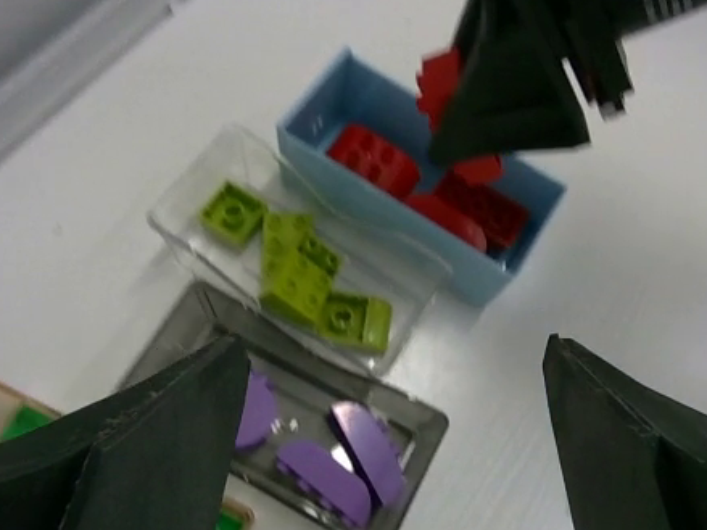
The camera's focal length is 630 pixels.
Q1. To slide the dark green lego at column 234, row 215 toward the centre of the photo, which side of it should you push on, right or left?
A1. left

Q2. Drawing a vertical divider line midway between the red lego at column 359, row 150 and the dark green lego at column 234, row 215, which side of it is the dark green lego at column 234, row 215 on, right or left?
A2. left

